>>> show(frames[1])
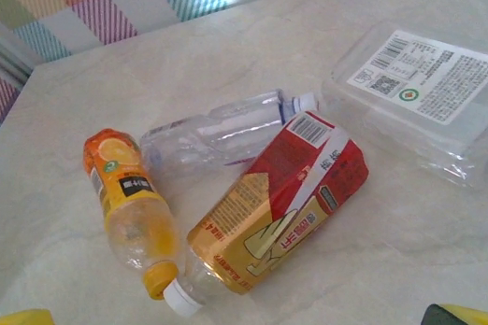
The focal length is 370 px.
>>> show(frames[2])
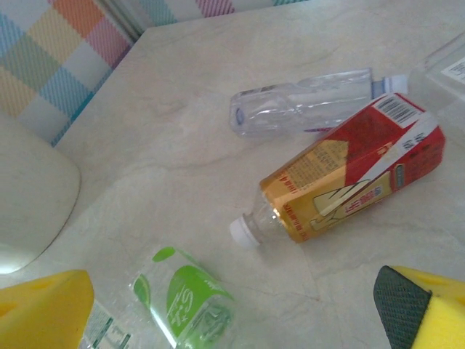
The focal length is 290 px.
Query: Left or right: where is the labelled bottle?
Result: right
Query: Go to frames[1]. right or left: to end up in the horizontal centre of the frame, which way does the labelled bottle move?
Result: right
